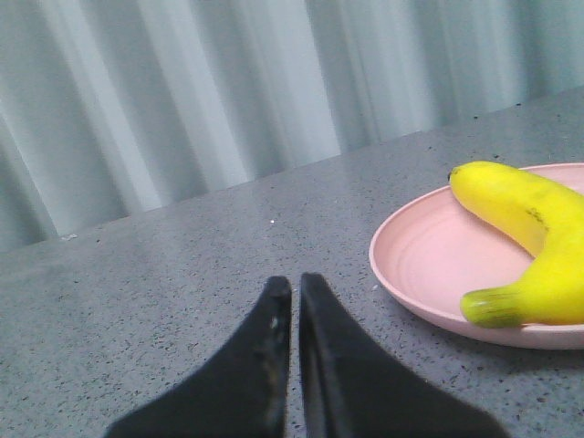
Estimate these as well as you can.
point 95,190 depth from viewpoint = 0.72 meters
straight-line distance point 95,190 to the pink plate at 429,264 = 0.58 meters
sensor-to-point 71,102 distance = 0.67 meters
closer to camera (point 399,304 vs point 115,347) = Point 399,304
